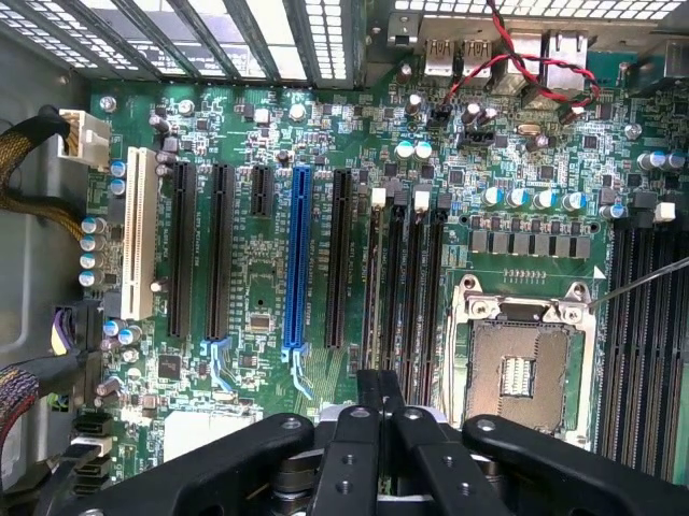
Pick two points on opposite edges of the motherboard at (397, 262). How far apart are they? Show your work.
Physical size ≈ 27.5 cm
Edge pixels: (82, 281), (617, 250)
Size in pixels = √((617 - 82)² + (281 - 250)²) = 536 px
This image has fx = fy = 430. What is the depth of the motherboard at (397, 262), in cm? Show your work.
Depth = focal length · physical size / size in pixels = 430 · 27.5 / 536 = 22.1 cm
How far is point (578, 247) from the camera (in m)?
0.21
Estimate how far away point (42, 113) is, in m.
0.20
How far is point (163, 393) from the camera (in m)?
0.23
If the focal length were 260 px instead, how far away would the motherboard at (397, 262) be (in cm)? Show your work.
Depth = focal length · physical size / size in pixels = 260 · 27.5 / 536 = 13.3 cm
